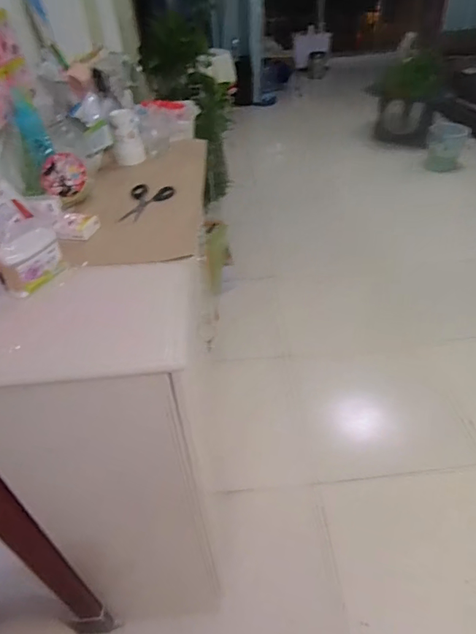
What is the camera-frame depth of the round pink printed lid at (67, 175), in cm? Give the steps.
Opposite edges: (40, 175), (87, 175)
Actual size parallel to the image plane: about 8.7 cm
Size in pixels = 87 - 40 = 47 px
Focal length: about 430 px
Depth = focal length * actual size / size in pixels = 430 * 8.7 / 47 = 79.6 cm
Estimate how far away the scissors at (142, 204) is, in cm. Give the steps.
Opposite edges: (118, 221), (173, 186)
Actual size parallel to the image plane: about 12.9 cm
Size in pixels = sqrt((173 - 118)^2 + (221 - 186)^2) = 65 px
Depth = focal length * actual size / size in pixels = 430 * 12.9 / 65 = 85.3 cm
